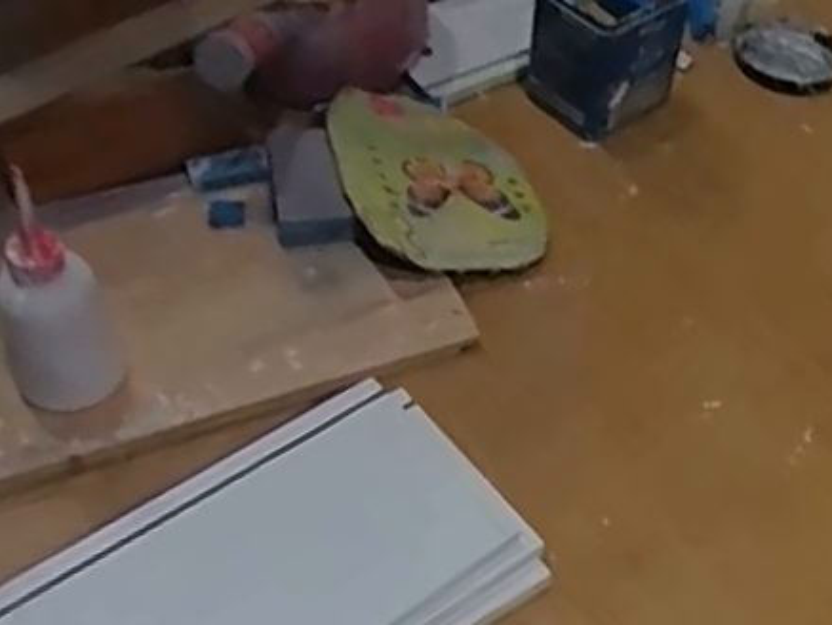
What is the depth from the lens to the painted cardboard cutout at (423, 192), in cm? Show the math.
Edges: (327, 133), (547, 244)
Actual span across the line of sight ≈ 18.5 cm
Apparent span = √((547 - 327)² + (244 - 133)²) = 246 px
Focal length ≈ 1150 px
Depth = focal length × actual span / apparent span = 1150 × 18.5 / 246 = 86.5 cm
